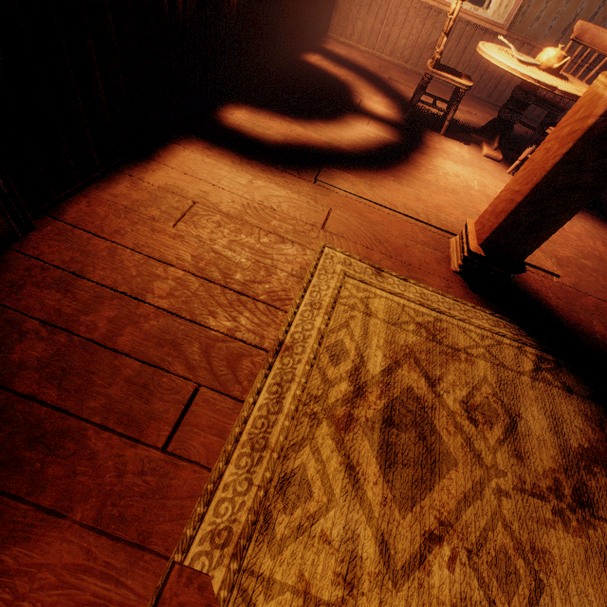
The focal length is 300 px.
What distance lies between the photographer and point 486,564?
3.36ft

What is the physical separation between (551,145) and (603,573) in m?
1.85

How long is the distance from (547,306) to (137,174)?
2.79 meters

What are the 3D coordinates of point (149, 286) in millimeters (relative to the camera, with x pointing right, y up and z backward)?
(-704, 76, -1386)

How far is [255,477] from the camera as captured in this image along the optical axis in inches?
40.1

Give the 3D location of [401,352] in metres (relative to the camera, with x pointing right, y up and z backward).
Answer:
(0.48, -0.24, -1.48)

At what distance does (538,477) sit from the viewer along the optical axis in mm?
1259

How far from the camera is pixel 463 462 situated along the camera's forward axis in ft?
4.01

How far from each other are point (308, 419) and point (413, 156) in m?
2.86

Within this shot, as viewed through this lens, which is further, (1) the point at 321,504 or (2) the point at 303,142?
(2) the point at 303,142

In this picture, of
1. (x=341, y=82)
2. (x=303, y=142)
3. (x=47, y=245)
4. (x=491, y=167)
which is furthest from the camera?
(x=341, y=82)

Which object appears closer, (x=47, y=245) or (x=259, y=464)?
(x=259, y=464)

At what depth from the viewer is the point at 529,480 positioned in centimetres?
124

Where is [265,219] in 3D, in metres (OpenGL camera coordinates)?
(-0.24, 0.52, -1.88)

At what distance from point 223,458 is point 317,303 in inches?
32.0

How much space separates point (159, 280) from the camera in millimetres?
1421

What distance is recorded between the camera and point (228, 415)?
1.14 meters

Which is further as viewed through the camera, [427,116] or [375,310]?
[427,116]

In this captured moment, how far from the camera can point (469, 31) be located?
15.5 ft

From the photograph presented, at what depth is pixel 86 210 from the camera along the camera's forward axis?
61.7 inches

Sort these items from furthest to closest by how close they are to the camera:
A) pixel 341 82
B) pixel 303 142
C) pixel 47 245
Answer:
1. pixel 341 82
2. pixel 303 142
3. pixel 47 245

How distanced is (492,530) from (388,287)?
113cm

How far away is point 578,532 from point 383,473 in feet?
2.61
